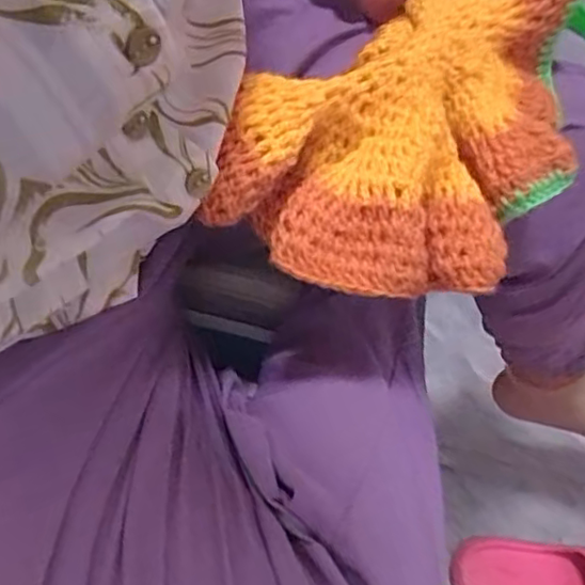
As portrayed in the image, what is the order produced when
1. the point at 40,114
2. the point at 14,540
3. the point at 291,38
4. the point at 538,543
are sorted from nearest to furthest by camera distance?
the point at 40,114
the point at 14,540
the point at 291,38
the point at 538,543

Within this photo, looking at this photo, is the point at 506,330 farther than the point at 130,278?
Yes

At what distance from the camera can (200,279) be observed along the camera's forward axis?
490mm

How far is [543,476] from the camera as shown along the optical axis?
0.961 meters

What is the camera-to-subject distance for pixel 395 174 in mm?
312

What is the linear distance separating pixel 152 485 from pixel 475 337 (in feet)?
2.504

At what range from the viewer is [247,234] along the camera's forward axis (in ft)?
1.606

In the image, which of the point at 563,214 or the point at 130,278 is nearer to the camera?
the point at 130,278

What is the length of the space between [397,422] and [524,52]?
0.236m

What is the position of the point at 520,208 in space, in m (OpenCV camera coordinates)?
(0.114, -0.042, 0.330)

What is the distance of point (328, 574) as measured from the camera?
0.282 metres

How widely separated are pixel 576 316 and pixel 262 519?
0.366 m

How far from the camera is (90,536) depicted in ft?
0.933

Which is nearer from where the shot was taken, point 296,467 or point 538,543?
point 296,467

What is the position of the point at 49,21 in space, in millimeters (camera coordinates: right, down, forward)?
(-72, -80, 195)

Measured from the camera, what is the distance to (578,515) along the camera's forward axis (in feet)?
3.057

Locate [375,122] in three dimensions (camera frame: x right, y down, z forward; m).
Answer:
(0.042, -0.086, 0.333)

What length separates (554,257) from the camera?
435 mm

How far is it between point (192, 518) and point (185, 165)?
0.507ft

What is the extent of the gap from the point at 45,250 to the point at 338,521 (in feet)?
0.548

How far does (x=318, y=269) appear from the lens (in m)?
0.308

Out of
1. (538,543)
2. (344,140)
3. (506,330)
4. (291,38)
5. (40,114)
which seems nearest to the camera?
(40,114)

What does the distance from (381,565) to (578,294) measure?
311 mm
